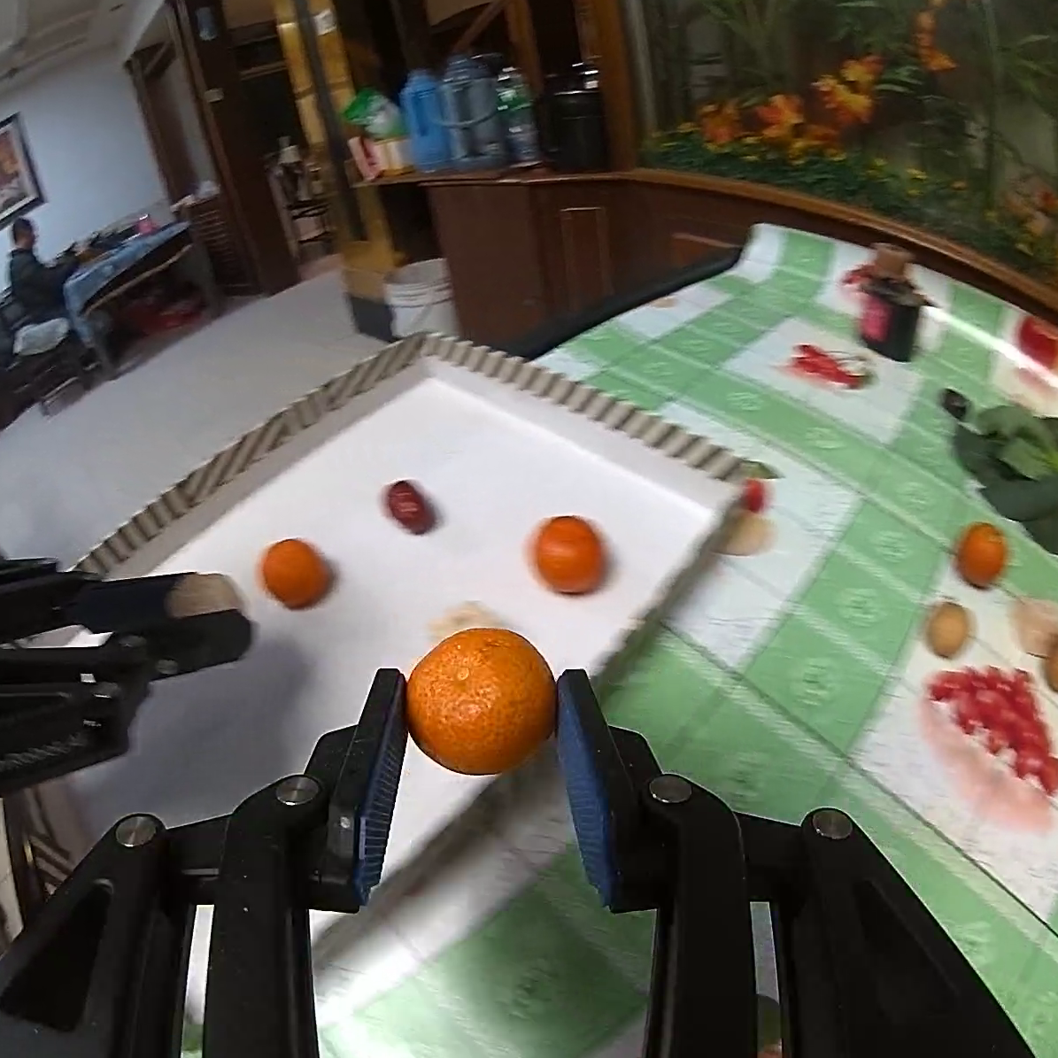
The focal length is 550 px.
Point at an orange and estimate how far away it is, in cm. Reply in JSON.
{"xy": [481, 699], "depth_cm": 10.9}
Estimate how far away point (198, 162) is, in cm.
325.4
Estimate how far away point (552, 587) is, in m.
0.225
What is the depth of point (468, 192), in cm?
131.7
